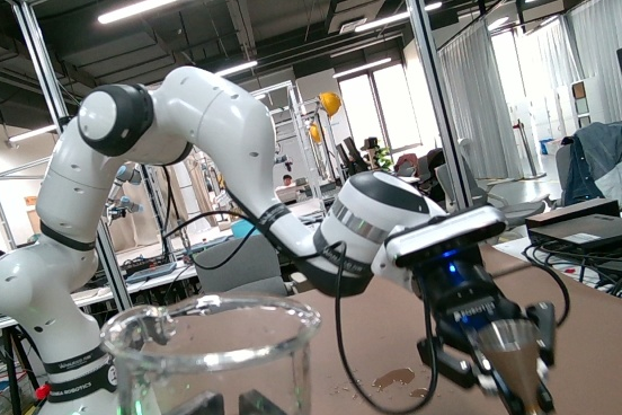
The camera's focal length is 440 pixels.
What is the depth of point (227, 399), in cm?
9.7
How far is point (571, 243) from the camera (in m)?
1.048
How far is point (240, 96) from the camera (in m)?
0.560
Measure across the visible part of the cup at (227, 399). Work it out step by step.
Physical size ≈ 4.6 cm
Edge pixels: (120, 399), (310, 399)
Size in the image = 310 - 120 = 190 px
